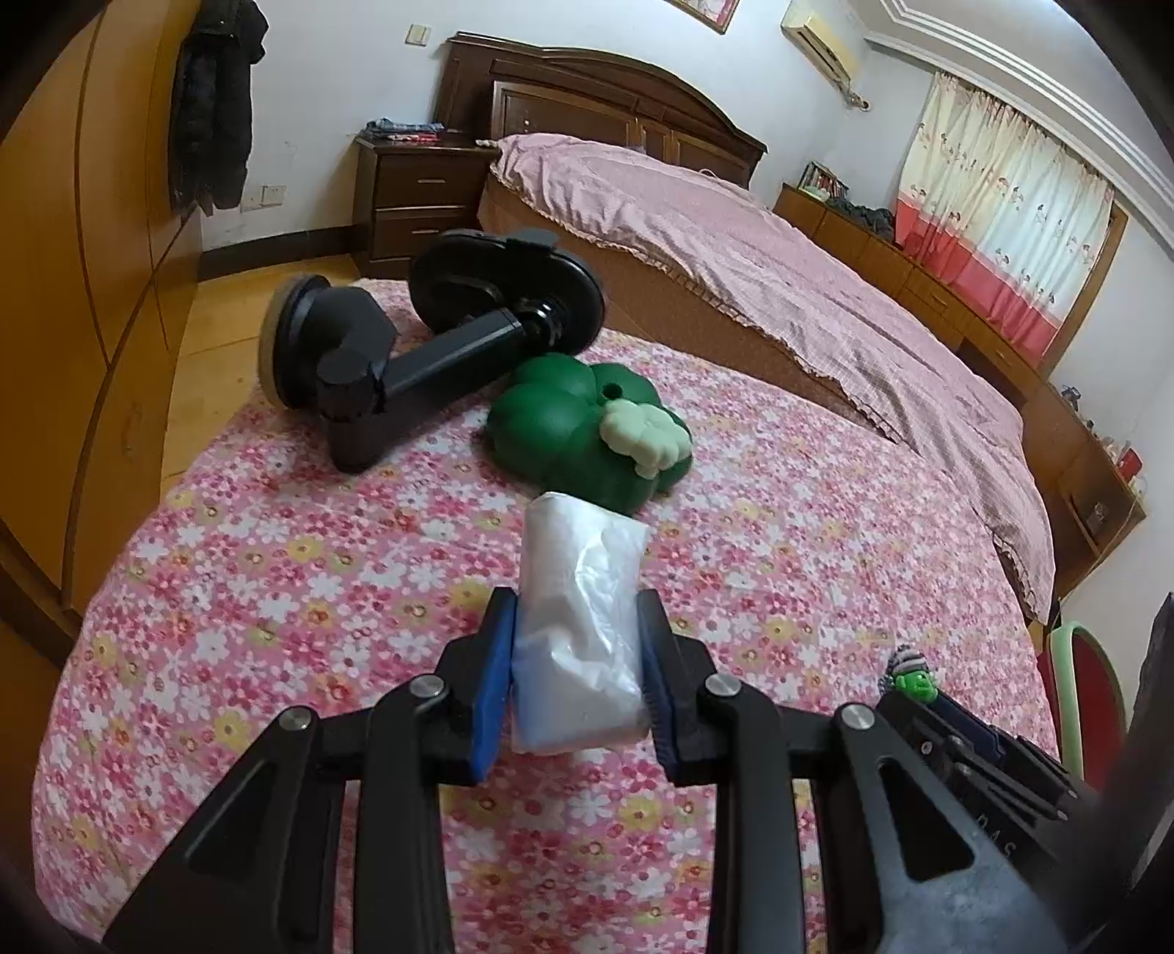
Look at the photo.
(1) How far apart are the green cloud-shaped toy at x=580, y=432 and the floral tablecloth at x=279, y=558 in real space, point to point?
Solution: Approximately 0.121 metres
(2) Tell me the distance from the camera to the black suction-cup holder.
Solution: Approximately 0.161 metres
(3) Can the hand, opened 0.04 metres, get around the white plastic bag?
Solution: Yep
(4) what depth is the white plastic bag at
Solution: Approximately 0.113 metres
